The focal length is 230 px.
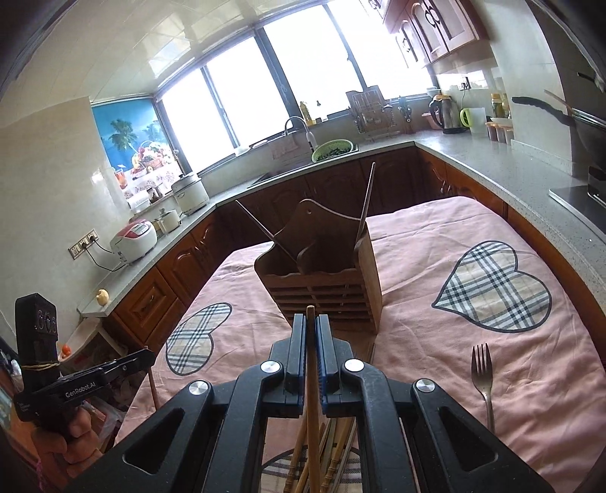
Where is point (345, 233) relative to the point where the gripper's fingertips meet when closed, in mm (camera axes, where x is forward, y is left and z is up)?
(176, -49, 71)

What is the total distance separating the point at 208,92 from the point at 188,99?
0.869ft

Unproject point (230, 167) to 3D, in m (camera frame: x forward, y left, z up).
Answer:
(2.038, 0.747, 0.893)

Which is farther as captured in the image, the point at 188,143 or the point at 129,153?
the point at 188,143

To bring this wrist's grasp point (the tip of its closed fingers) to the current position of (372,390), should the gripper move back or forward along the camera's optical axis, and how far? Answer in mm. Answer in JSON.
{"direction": "back", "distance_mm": 68}

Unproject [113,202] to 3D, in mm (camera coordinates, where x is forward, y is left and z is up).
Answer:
(1261, 1463, 433)

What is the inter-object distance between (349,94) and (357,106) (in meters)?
0.151

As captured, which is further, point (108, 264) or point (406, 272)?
point (108, 264)

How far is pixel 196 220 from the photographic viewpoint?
140.3 cm

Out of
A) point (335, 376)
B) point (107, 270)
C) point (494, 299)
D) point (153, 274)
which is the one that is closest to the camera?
point (335, 376)

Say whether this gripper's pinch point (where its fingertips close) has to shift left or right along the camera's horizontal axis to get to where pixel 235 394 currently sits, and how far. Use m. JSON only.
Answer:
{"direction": "left", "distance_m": 0.022}

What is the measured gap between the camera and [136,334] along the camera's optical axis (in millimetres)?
864

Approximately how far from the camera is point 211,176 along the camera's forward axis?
213.0cm

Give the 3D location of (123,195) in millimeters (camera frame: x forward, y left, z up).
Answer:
(1363, 1449, 510)

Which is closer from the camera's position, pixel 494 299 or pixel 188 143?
pixel 494 299

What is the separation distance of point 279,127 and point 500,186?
198.3 cm

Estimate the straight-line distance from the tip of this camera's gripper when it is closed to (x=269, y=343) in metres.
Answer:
0.270

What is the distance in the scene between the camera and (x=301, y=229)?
12.97 inches

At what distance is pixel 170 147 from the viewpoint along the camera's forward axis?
2031 mm

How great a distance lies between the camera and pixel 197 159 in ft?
7.226

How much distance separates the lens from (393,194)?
1361 millimetres

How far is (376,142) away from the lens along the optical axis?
54.55 inches

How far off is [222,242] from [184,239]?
366 mm

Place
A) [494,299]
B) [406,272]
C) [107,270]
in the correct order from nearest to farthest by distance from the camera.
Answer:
1. [494,299]
2. [406,272]
3. [107,270]

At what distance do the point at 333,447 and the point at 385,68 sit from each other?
230.8 cm

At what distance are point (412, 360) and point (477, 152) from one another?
2.773ft

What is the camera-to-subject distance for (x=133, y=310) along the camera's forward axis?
87.7cm
